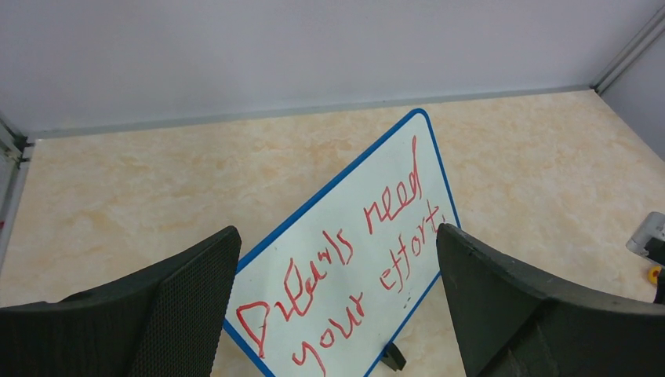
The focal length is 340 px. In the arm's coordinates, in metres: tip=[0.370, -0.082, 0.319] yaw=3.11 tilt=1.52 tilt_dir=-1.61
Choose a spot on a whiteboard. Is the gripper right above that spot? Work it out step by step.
Whiteboard: at (338, 275)
Where the gripper would land: (311, 341)
Offset right in the picture ≈ 0.021 m
Offset up in the picture ≈ 0.055 m
Picture right, in the arm's axes = (cos(yaw), sin(yaw)) = (cos(3.11), sin(3.11)) = (-1.000, 0.032)
Picture up, in the arm's axes = (-sin(yaw), cos(yaw)) = (-0.032, -1.000)
Move = offset right × picture right + offset up × picture up = 0.021 × (-1.000, 0.032) + 0.055 × (-0.032, -1.000) = (-0.023, -0.054) m
New position = tip + move = (0.370, -0.082) + (-0.023, -0.054) = (0.347, -0.136) m
Distance to move = √((-0.023)² + (-0.054)²) = 0.059 m
Lined up (within 0.02 m)? 0.059 ≥ 0.02, so no
